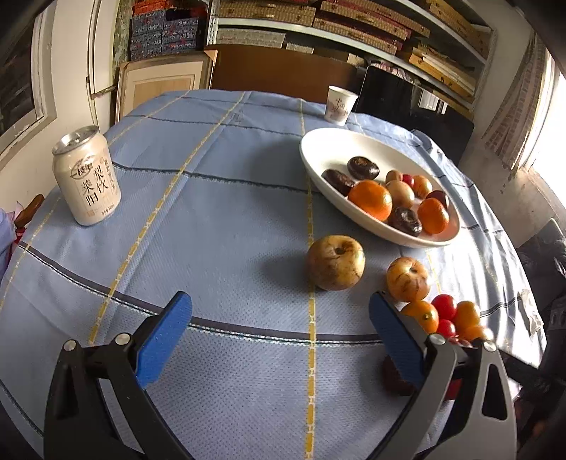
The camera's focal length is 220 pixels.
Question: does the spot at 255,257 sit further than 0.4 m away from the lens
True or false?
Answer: False

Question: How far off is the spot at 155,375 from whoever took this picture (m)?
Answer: It's about 0.061 m away.

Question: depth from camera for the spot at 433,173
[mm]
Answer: 411 mm or so.

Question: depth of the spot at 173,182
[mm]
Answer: Close to 225 mm.

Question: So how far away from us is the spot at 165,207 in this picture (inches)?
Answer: About 7.9 in from the camera.

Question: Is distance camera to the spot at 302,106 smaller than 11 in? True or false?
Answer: False

